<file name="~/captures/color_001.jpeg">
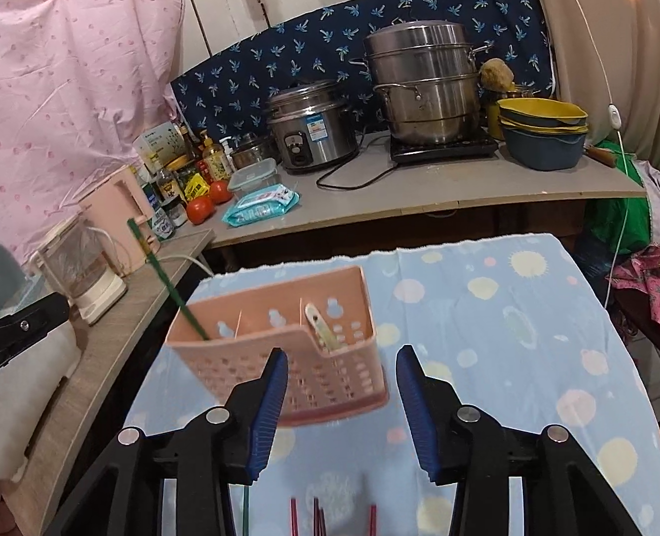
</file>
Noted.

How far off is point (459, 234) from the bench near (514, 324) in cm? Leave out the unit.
41.8
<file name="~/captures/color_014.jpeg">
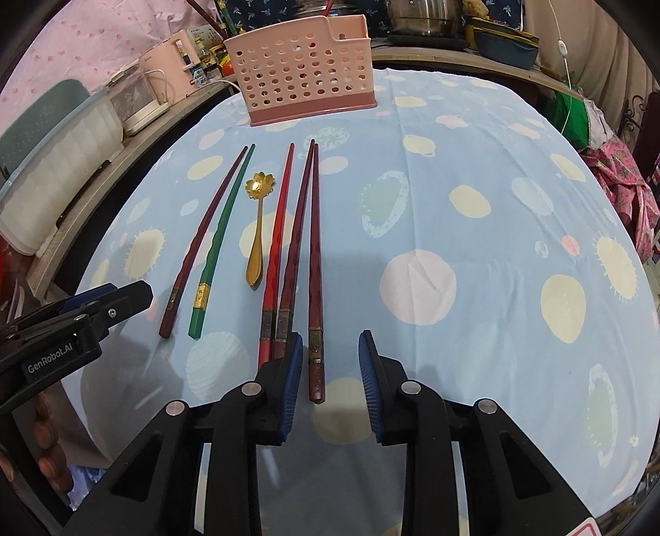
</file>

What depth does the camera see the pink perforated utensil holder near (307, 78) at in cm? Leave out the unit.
25.8
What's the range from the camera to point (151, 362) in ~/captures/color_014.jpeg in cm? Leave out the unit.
14.6
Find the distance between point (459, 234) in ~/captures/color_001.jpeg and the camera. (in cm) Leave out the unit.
71.2
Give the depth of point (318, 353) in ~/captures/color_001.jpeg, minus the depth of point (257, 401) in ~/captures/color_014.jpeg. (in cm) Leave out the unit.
17.7
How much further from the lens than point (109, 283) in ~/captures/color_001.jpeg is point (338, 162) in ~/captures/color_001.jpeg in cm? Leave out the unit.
29.2
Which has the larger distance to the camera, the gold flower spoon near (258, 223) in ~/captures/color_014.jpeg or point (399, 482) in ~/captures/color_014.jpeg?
gold flower spoon near (258, 223) in ~/captures/color_014.jpeg
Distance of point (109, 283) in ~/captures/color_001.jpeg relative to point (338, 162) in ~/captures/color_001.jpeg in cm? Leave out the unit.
71.8
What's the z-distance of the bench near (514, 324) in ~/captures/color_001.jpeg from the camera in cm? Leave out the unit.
33.3
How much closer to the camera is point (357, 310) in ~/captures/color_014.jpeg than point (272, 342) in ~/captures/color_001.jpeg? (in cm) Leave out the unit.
9.4
